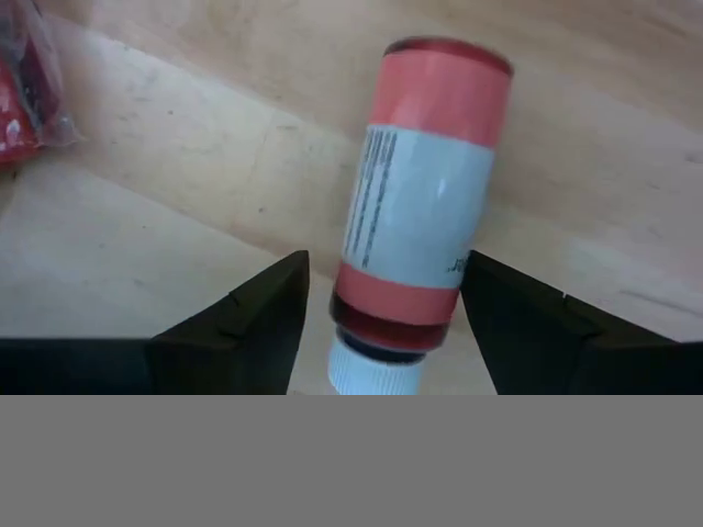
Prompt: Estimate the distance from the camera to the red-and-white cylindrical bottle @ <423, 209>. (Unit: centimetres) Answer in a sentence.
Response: I'd say 8.5 cm.

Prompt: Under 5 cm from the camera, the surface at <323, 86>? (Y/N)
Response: N

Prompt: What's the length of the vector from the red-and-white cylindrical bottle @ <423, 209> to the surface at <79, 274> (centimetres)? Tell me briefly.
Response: ~12.6 cm

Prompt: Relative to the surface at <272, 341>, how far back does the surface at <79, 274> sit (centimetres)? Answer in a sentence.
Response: My estimate is 5.6 cm.

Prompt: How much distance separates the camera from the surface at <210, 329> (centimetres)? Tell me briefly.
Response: 6.0 cm.

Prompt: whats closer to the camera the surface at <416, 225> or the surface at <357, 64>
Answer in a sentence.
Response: The surface at <416, 225> is nearer.

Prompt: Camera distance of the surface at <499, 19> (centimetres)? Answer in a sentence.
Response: It's 11.0 cm away.

